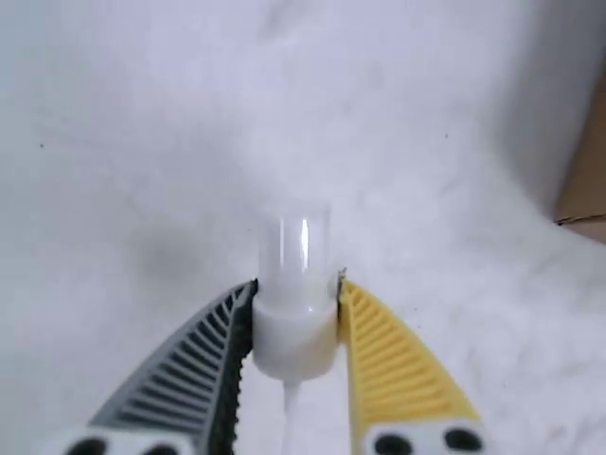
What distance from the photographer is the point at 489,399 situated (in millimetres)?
155

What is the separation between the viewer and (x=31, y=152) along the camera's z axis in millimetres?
144

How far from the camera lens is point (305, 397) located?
15.1 centimetres

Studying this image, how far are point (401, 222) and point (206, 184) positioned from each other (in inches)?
2.76

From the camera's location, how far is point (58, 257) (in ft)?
0.47

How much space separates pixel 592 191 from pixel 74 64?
0.579 feet

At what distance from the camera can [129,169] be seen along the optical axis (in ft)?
0.48

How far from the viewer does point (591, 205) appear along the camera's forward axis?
136mm

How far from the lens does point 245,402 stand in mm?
149

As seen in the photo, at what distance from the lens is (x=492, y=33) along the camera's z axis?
155mm

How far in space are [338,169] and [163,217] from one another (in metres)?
0.06

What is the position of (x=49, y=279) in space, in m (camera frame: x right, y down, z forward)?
(-0.086, 0.017, 0.145)

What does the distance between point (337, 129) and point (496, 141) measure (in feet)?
0.19

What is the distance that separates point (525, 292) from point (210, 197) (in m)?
0.12

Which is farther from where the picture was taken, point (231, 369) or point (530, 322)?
point (530, 322)

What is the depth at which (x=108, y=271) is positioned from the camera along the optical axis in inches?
5.74

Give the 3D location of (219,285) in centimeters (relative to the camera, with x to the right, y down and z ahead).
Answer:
(-3.0, 2.0, 14.8)

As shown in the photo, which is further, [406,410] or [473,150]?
[473,150]

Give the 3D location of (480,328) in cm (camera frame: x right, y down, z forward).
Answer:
(6.3, 3.6, 15.4)

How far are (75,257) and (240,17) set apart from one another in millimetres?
100

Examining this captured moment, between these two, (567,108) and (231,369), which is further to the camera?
(567,108)
